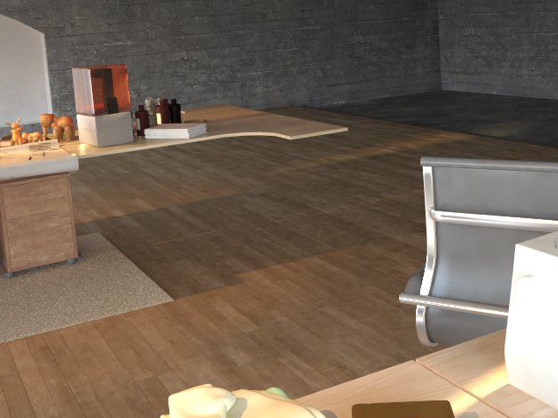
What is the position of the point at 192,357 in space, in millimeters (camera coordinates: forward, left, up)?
(3423, 363, -622)

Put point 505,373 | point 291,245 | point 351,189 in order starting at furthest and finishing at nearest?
point 351,189, point 291,245, point 505,373

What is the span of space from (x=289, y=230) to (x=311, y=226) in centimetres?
16

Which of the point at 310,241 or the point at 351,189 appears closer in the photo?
the point at 310,241

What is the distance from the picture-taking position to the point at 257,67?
11.5 m

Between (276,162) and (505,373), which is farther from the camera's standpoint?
(276,162)

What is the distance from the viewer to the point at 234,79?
37.4ft

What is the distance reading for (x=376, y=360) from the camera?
10.6 ft

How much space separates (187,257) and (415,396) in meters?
3.47

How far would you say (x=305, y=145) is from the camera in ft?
27.3

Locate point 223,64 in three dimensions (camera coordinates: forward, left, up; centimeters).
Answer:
(1129, 83, 212)

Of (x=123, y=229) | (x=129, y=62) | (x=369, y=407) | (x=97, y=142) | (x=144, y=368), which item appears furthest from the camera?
(x=129, y=62)

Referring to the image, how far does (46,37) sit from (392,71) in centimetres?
554

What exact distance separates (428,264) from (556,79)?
9533mm

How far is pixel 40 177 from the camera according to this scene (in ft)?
15.1

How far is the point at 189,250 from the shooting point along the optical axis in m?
4.94

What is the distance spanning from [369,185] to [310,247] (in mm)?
1616

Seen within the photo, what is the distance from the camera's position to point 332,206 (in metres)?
5.69

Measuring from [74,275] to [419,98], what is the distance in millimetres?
8541

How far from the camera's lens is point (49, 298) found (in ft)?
14.0

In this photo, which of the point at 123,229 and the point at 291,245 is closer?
the point at 291,245

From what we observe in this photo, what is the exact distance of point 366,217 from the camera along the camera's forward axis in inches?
209

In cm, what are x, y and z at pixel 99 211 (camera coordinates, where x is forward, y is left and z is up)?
(612, 138, -1)
